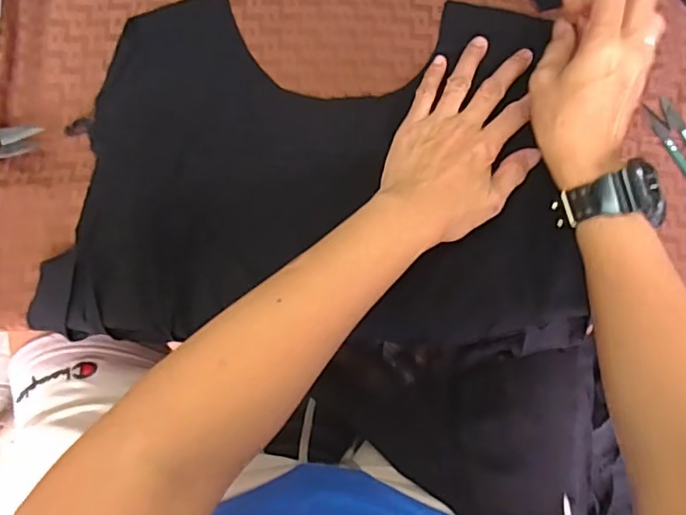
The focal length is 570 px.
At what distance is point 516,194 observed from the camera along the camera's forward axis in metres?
0.428

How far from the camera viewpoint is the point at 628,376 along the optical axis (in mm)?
348

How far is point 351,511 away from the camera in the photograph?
0.415 meters

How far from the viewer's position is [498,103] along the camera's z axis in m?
0.441

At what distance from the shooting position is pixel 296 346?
0.325m

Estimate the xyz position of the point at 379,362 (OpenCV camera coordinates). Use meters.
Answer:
(0.036, 0.099, 0.553)

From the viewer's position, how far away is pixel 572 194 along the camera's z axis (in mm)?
376

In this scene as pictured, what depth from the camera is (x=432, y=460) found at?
513 millimetres

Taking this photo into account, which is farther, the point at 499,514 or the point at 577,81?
the point at 499,514

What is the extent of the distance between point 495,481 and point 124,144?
40.9 cm

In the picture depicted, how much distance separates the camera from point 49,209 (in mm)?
423

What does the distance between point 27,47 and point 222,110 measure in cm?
16.4

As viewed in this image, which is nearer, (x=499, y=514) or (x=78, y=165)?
(x=78, y=165)

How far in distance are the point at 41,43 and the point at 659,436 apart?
1.691ft

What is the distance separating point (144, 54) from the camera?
443mm

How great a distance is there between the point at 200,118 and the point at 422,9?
0.206m

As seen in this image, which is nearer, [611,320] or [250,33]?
[611,320]

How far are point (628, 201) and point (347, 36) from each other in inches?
9.93

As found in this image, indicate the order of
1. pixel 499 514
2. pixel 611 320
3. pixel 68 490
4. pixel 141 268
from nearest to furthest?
pixel 68 490
pixel 611 320
pixel 141 268
pixel 499 514

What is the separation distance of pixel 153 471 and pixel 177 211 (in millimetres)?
203

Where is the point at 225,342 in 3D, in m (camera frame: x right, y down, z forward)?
(-0.064, 0.046, 0.317)

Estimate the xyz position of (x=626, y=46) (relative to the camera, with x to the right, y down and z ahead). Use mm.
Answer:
(190, -142, 368)

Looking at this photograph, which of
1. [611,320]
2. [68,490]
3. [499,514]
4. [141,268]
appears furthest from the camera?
[499,514]
